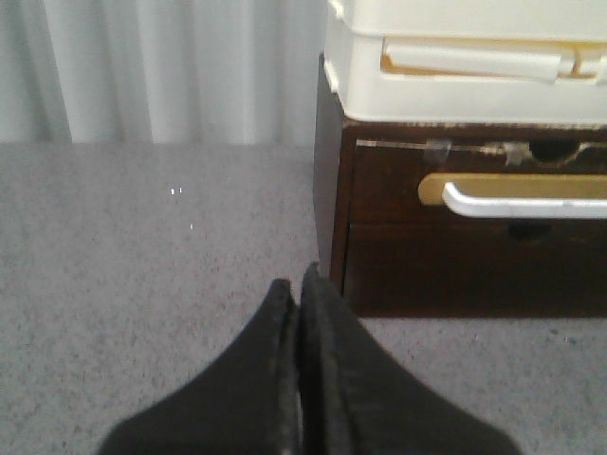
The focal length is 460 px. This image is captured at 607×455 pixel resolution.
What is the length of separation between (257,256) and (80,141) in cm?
46.1

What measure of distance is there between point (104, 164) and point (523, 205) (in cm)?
63.0

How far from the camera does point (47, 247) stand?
1.823 feet

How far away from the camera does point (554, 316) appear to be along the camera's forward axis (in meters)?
0.465

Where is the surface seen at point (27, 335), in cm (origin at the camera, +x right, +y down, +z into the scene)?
(-26.0, 12.1, 44.0)

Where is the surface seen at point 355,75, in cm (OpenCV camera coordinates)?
(3.8, -9.7, 34.7)

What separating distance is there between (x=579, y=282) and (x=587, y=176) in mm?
118

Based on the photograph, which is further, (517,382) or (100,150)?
(100,150)

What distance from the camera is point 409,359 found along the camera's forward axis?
16.56 inches

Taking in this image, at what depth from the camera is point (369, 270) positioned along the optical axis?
1.400 ft

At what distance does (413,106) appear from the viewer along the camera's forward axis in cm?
35.4

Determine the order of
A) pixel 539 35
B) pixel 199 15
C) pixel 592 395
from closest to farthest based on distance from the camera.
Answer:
pixel 539 35 < pixel 592 395 < pixel 199 15

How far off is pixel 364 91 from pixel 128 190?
453 millimetres

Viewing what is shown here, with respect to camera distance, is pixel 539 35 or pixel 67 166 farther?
pixel 67 166

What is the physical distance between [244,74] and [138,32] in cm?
17.1

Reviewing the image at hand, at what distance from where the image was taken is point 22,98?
0.779 metres

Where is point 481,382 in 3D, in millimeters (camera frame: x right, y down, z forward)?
(152, 151, 402)

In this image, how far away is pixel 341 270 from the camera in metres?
0.428

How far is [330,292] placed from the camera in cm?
11.0

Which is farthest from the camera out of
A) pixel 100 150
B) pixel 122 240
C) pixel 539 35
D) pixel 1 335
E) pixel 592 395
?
pixel 100 150

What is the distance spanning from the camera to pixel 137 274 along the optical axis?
1.703 feet

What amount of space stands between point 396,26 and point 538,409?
0.321 m

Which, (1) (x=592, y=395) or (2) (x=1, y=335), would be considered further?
(2) (x=1, y=335)
